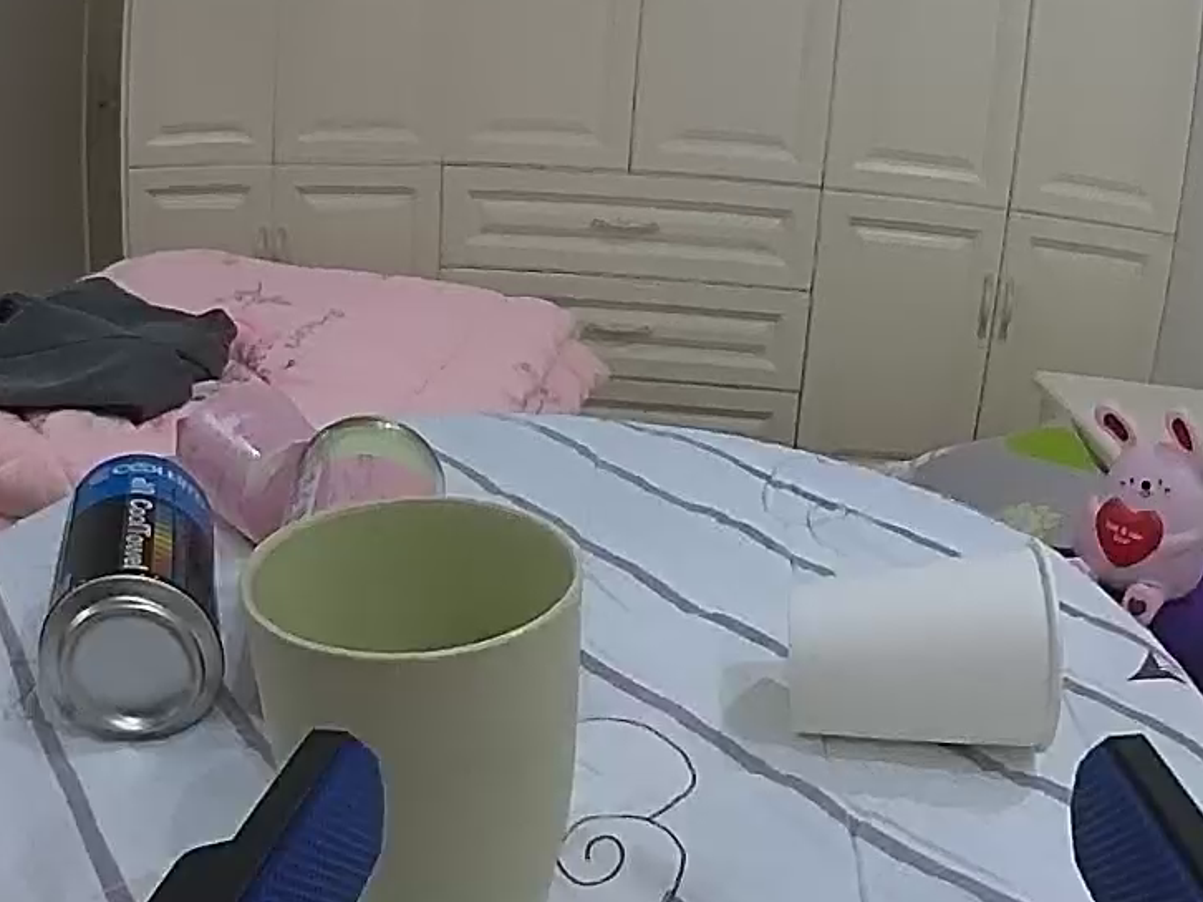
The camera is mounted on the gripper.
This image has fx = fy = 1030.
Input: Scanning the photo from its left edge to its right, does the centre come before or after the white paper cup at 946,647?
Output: before
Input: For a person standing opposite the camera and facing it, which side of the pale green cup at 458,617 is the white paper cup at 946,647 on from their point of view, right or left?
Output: left
